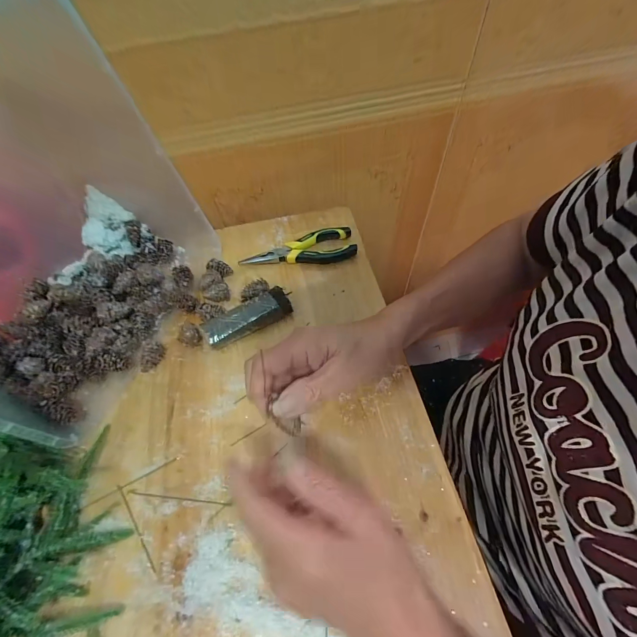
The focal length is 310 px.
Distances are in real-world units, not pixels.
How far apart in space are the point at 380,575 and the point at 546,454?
0.494ft

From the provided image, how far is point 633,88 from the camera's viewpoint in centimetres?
49.2

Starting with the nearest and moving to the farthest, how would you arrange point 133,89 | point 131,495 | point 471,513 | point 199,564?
point 199,564
point 131,495
point 471,513
point 133,89

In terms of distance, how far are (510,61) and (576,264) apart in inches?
14.18

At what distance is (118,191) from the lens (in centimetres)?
44.4

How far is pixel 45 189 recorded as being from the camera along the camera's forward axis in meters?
0.440

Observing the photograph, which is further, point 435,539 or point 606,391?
point 435,539

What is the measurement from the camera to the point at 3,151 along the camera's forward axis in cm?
39.5

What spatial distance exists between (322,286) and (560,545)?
318mm

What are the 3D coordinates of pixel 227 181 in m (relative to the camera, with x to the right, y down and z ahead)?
(-0.143, -0.214, 0.489)

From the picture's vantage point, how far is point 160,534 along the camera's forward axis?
27.9 centimetres

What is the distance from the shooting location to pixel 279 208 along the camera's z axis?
55.3 centimetres

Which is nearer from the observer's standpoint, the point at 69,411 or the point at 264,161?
the point at 69,411

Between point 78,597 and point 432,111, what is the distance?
2.234ft

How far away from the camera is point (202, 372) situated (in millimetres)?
362

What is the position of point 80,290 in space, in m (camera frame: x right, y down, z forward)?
(-0.281, -0.033, 0.368)

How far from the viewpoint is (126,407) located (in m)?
0.344

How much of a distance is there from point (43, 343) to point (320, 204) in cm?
45.5

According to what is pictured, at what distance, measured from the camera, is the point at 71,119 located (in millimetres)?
361

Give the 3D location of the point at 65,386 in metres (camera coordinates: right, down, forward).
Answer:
(-0.270, 0.073, 0.335)

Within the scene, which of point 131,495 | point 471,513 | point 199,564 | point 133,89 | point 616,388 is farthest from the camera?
point 133,89

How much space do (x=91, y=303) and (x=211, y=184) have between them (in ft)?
0.809
